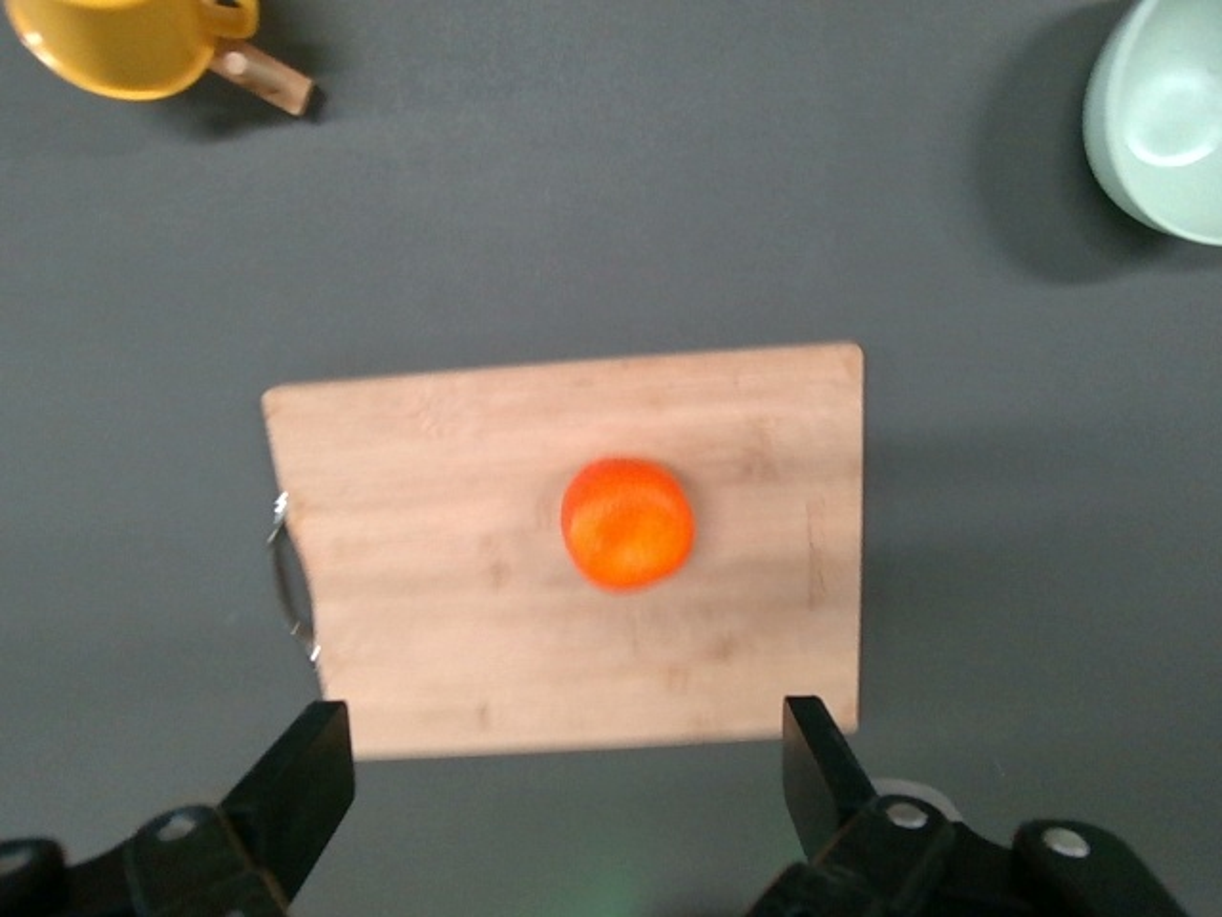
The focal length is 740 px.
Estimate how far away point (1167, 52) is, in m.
0.364
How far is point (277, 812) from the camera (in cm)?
11.8
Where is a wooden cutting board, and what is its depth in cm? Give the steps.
Pixel: (468, 644)
Opposite edges: (306, 575), (860, 536)
Size in pixels = √((860 − 306)² + (575 − 536)²) = 555 px
True size ≈ 32.7 cm
Distance from the camera = focal length × true size / size in pixels = 740 × 32.7 / 555 = 43.6 cm
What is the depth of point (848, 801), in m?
0.114
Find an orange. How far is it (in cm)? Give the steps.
Pixel: (625, 514)
Opposite edges: (606, 460), (647, 583)
Size in pixels = √((647 − 606)² + (583 − 460)²) = 130 px
True size ≈ 7.0 cm
Distance from the camera = focal length × true size / size in pixels = 740 × 7.0 / 130 = 39.8 cm
